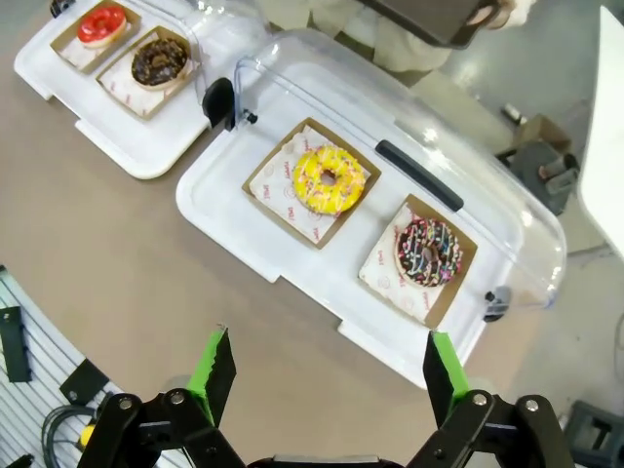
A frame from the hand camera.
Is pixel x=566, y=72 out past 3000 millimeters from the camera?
no

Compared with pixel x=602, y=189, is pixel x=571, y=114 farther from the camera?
yes

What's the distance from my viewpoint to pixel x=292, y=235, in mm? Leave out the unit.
457

